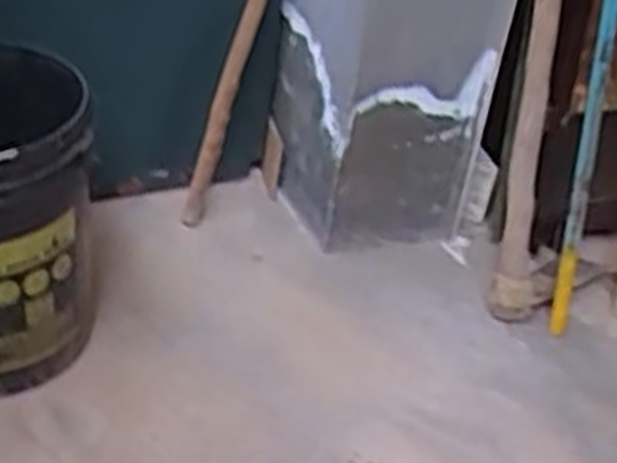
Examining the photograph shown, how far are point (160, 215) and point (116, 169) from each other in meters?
0.129

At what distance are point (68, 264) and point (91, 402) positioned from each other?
0.206m

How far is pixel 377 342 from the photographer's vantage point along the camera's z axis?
5.281 ft

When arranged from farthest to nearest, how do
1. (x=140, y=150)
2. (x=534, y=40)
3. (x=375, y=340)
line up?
1. (x=140, y=150)
2. (x=375, y=340)
3. (x=534, y=40)

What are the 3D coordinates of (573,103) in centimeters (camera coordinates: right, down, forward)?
(36.3, -17.6, 154.5)

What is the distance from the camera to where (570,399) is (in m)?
1.570

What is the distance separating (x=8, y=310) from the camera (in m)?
1.415

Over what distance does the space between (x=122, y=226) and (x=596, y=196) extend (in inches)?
29.99

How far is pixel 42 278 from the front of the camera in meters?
1.399

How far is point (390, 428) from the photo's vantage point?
152.1 centimetres

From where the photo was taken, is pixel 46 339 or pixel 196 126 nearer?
pixel 46 339

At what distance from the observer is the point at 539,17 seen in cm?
132.4

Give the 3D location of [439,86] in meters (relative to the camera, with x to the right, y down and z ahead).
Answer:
(0.179, -0.198, 1.540)

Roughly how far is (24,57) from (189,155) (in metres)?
0.403

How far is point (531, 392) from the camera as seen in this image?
1570 mm

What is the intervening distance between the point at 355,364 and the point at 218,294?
0.228 m

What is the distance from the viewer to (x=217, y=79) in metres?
1.734

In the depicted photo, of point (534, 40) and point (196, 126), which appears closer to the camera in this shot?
point (534, 40)

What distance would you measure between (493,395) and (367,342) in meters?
0.196

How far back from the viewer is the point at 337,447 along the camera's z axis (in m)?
1.473

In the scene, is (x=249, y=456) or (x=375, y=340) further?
(x=375, y=340)

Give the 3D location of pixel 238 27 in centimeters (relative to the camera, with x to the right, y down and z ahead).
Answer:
(-10.7, -31.0, 171.4)

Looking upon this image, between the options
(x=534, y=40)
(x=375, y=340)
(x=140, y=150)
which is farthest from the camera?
(x=140, y=150)
